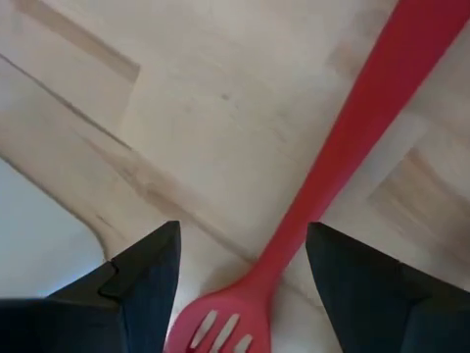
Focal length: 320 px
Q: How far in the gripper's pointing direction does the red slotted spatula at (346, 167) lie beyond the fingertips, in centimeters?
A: 3.4 centimeters
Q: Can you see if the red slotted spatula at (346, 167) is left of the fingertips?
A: no
